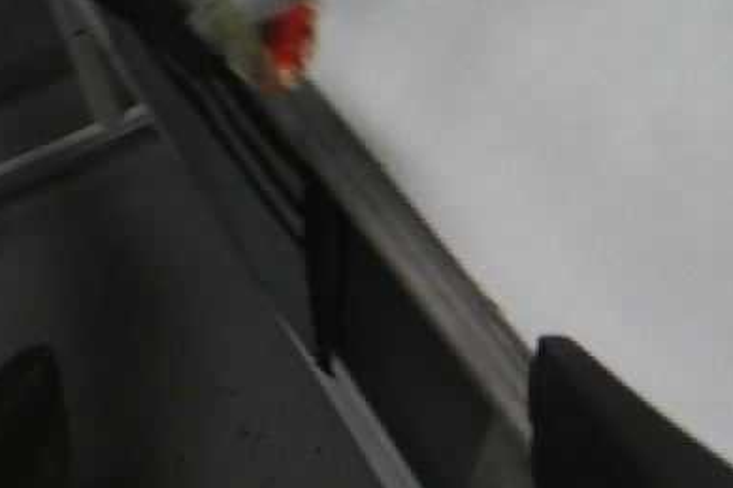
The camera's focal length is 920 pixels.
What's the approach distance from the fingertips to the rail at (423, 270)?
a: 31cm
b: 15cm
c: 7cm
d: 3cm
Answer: b
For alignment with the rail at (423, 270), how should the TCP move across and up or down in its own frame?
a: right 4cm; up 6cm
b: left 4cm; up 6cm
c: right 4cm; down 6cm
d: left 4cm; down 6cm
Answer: c
